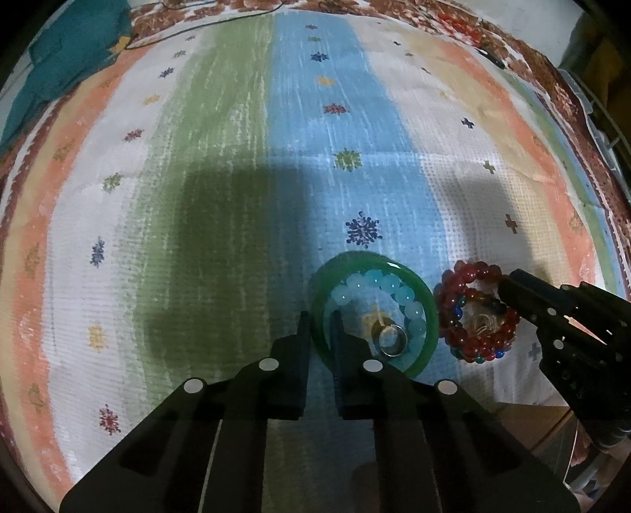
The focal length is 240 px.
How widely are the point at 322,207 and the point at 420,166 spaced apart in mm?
87

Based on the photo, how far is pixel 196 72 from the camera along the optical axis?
0.597 feet

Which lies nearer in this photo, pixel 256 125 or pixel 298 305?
pixel 298 305

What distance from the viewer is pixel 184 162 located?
0.484ft

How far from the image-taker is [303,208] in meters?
0.15

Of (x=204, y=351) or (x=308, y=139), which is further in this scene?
(x=308, y=139)

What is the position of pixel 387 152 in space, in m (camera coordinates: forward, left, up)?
(0.168, -0.052, 0.083)

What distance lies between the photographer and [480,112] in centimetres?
21.4

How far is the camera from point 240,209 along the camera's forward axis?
14.3 centimetres

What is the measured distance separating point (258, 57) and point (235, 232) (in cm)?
22.4

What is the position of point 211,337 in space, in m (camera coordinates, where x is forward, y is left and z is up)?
(0.117, 0.058, -0.041)

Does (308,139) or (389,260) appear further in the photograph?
(308,139)

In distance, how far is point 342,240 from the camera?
144 millimetres

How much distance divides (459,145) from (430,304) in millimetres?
158

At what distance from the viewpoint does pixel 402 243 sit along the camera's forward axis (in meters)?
0.15

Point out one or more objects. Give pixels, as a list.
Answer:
- teal cloth (58, 59)
- green bangle (429, 307)
- pale blue bead bracelet (388, 282)
- metal ring (392, 339)

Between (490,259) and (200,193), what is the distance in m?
0.21

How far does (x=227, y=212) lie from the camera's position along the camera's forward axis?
0.463ft
